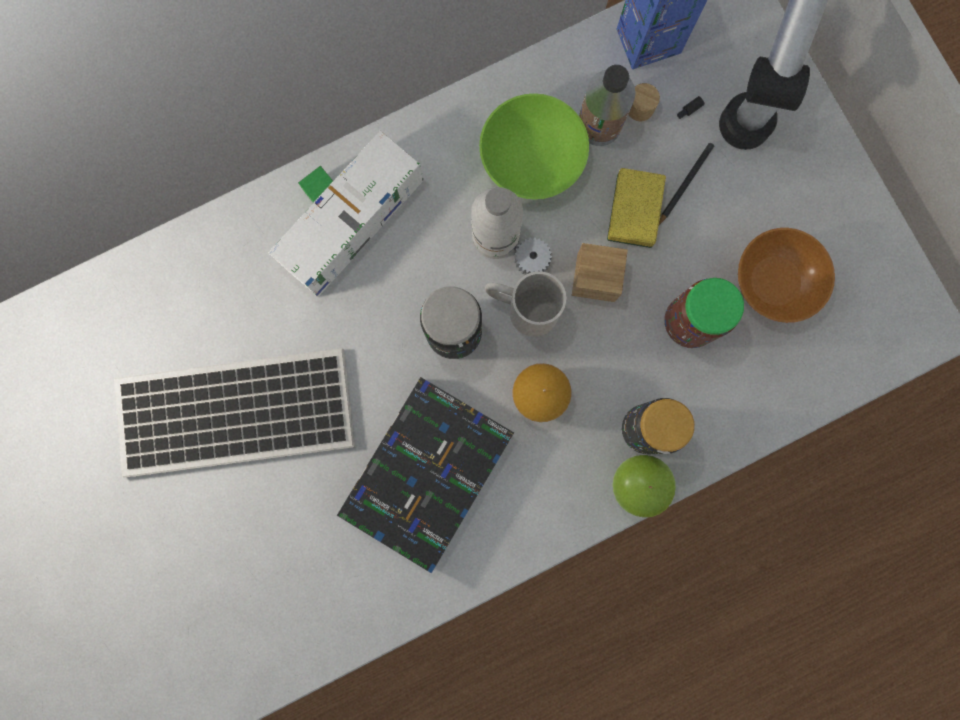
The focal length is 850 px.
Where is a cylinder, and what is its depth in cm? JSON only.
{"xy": [644, 102], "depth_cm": 113.0}
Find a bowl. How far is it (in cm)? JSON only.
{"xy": [534, 146], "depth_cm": 115.5}
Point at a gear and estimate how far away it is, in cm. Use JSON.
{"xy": [533, 250], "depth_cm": 111.9}
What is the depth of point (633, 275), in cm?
113.9
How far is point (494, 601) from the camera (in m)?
1.955
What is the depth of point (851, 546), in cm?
196.9
